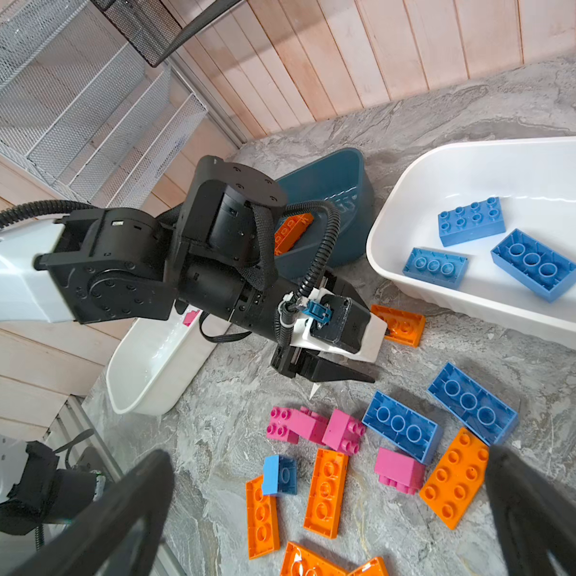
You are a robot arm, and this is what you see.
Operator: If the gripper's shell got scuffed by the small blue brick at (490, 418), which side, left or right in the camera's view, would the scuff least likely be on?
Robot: left
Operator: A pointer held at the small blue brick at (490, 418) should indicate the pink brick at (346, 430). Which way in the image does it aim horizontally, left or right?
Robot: left
